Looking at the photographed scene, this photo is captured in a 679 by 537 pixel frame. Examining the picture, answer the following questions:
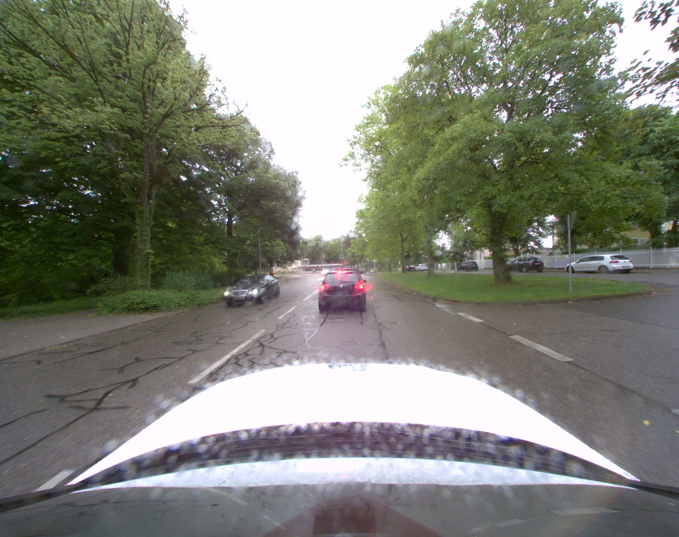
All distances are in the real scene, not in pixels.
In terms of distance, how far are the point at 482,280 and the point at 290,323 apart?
14042mm

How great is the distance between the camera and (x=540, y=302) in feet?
30.0

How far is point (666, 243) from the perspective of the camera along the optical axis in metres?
19.8

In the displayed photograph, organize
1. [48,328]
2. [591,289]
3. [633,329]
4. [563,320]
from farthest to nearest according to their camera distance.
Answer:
[591,289] > [48,328] > [563,320] > [633,329]

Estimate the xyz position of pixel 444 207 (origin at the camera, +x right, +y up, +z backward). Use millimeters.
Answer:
(5425, 3204, -13814)

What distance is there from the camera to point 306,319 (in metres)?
7.83

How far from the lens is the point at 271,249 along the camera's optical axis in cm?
3996

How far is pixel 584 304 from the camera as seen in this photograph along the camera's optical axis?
322 inches

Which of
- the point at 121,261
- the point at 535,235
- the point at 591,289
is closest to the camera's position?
the point at 591,289

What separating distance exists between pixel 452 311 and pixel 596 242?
10658mm

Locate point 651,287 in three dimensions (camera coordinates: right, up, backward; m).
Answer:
(12.64, -0.84, -10.44)

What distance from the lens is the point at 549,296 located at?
365 inches

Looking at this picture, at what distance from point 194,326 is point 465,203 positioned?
10.4 metres

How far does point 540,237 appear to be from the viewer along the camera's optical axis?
3408 cm

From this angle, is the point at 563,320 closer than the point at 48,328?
Yes

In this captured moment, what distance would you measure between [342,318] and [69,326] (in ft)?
28.9

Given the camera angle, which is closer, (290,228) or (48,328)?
(48,328)

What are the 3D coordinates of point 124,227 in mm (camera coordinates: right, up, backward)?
(-10425, 1836, -12069)

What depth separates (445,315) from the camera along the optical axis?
7.93m

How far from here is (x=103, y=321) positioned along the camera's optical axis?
8.78m

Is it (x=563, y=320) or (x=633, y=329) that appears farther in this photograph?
(x=563, y=320)

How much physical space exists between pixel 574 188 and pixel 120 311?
18.3m

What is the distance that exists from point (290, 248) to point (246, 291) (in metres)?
38.8
